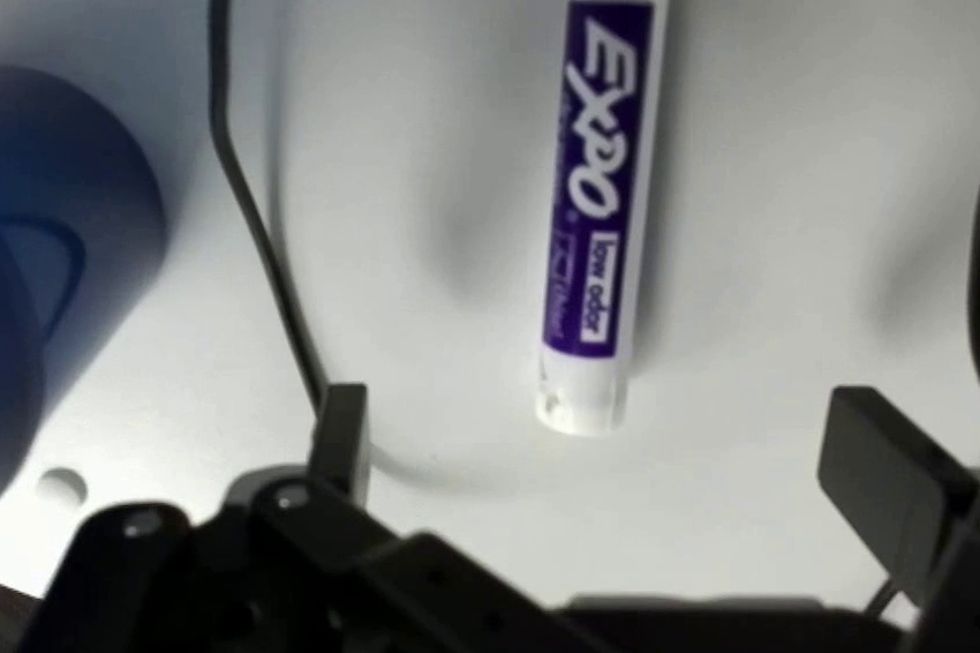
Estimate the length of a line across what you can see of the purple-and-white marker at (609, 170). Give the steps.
Actual span ≈ 1.7 cm
Edge pixels: (558, 165), (649, 174)
Span in pixels = √((649 - 558)² + (174 - 165)²) = 91 px
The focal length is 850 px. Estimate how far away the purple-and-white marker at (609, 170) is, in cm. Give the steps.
Distance from the camera = focal length × actual span / span in pixels = 850 × 1.7 / 91 = 15.9 cm
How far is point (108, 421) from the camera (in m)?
0.197
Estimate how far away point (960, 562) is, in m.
0.095
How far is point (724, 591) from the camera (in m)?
0.203
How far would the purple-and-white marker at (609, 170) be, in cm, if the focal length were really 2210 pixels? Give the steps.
Distance from the camera = focal length × actual span / span in pixels = 2210 × 1.7 / 91 = 41.3 cm
